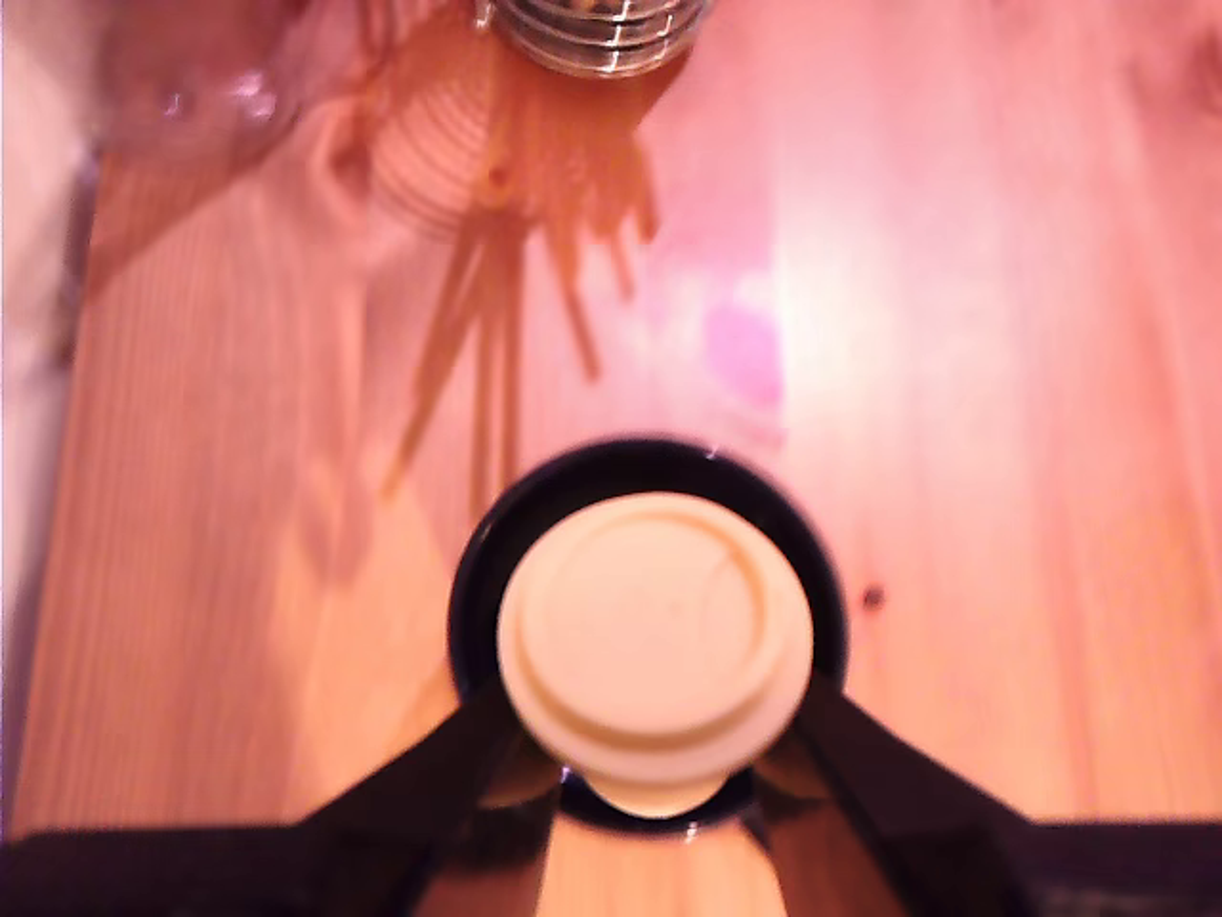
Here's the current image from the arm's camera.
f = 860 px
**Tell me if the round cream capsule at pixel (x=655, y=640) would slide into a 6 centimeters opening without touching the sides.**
yes

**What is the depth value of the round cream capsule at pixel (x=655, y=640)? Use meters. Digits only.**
0.092

